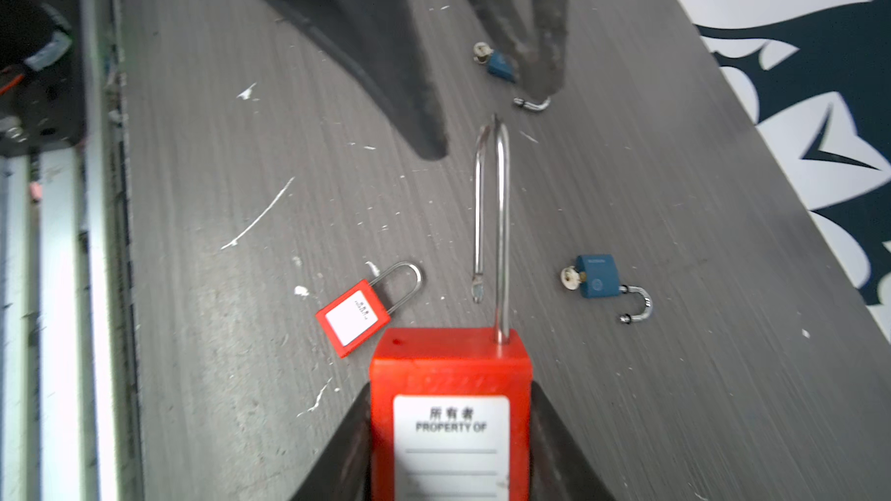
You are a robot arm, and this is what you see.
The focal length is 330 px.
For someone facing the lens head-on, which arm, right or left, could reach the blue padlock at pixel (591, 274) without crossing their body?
left

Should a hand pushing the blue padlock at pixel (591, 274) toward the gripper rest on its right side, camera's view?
yes

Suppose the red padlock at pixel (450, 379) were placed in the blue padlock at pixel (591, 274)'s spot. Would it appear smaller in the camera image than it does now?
yes

